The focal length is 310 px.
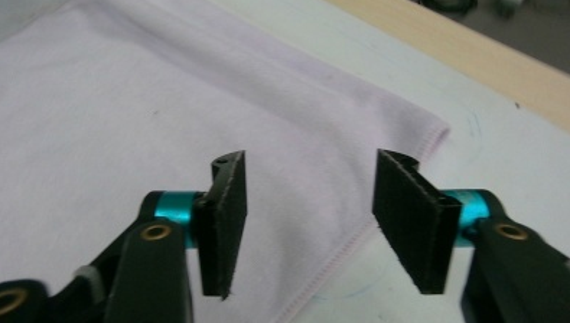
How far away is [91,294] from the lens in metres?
0.061

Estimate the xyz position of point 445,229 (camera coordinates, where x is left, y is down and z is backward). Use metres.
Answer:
(-0.036, 0.016, -0.072)

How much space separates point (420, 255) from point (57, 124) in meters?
0.273

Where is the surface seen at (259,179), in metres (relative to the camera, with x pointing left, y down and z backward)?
(0.017, 0.012, -0.210)

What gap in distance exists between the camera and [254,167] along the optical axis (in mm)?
214

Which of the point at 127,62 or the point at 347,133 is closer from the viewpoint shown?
the point at 347,133

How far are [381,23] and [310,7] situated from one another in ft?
0.223

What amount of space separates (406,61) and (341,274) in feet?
0.597

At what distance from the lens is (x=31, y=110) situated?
250 millimetres

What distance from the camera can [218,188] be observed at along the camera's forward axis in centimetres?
8.2

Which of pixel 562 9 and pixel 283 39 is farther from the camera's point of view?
pixel 562 9

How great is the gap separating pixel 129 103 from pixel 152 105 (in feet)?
0.067

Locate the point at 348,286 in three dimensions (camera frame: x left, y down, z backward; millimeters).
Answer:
(-36, 71, -177)

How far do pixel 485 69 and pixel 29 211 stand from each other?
35.9cm

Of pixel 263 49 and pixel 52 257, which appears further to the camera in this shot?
pixel 263 49

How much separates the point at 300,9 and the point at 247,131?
148mm

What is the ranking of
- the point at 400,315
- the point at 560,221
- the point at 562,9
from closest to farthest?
the point at 400,315, the point at 560,221, the point at 562,9

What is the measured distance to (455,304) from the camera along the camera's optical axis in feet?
0.562

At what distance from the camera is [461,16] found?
1.220m

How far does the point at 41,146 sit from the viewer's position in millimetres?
231

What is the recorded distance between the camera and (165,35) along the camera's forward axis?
0.940 feet

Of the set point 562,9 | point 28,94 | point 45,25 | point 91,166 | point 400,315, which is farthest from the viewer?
point 562,9

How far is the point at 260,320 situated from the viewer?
16.8 cm
